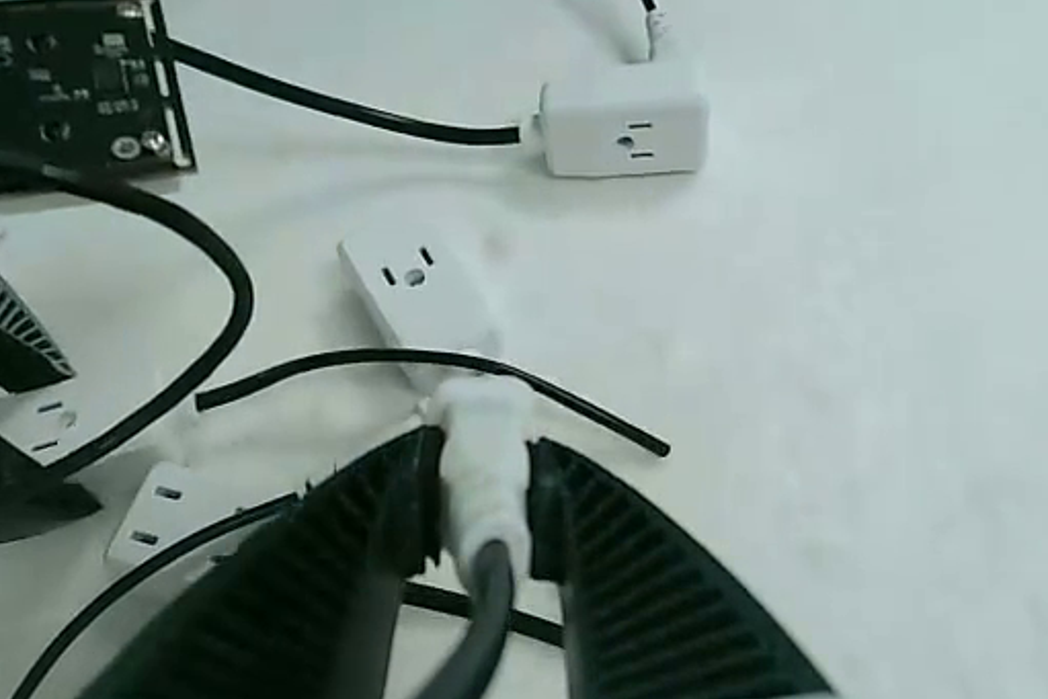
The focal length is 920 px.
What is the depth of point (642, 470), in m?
0.238
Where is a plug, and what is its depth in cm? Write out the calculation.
Pixel: (425, 304)
Edges: (376, 323), (467, 271)
Span in pixels = sqrt((467 - 376)^2 + (323 - 271)^2) = 105 px
True span: about 2.9 cm
Depth = focal length * true span / span in pixels = 920 * 2.9 / 105 = 25.4 cm
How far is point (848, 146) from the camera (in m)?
0.294
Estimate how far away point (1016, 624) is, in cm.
20.8
